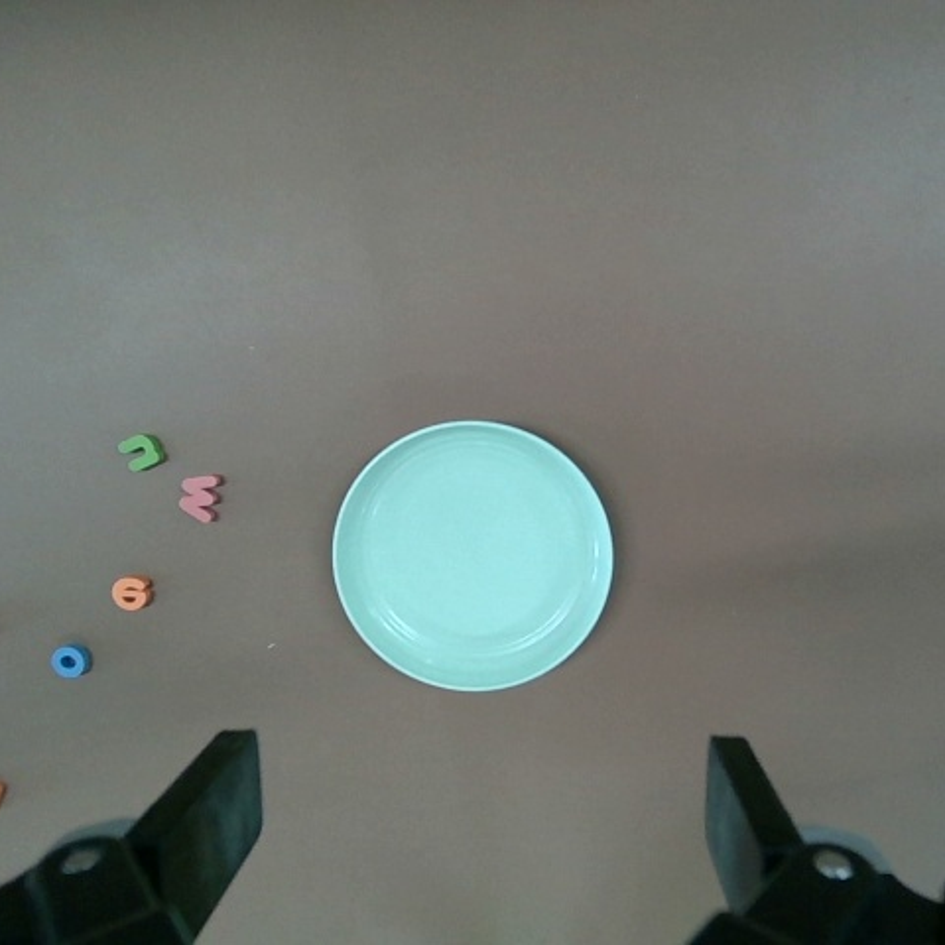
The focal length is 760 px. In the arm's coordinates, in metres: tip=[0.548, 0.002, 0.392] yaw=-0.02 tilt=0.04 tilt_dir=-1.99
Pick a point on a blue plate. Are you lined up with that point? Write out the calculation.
Blue plate: pixel (471, 532)
Where the gripper would land: (528, 476)
Error right in the image ≈ -0.042 m
Error up in the image ≈ -0.041 m
Image right, in the arm's axes = (cos(yaw), sin(yaw)) = (cos(-0.02), sin(-0.02)) = (1.000, -0.020)
Image up, in the arm's axes = (-sin(yaw), cos(yaw)) = (0.020, 1.000)
Move = error right × image right + error up × image up = -0.042 × (1.000, -0.020) + (-0.041) × (0.020, 1.000) = (-0.043, -0.040) m
Goal = tip + move = (0.548, 0.002) + (-0.043, -0.040) = (0.505, -0.038) m
Length of the move = √((-0.043)² + (-0.040)²) = 0.059 m
Lined up (within 0.02 m)? 0.059 ≥ 0.02, so no
